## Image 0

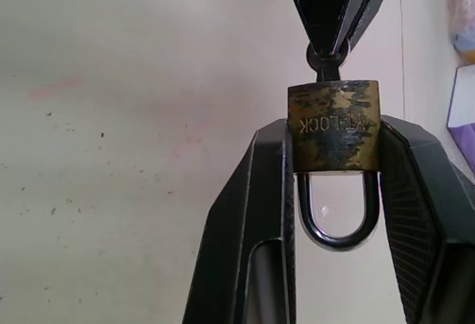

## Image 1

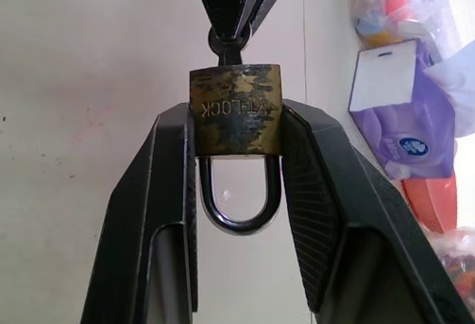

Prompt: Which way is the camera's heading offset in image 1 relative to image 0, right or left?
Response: right

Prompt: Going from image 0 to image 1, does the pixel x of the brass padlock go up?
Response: no

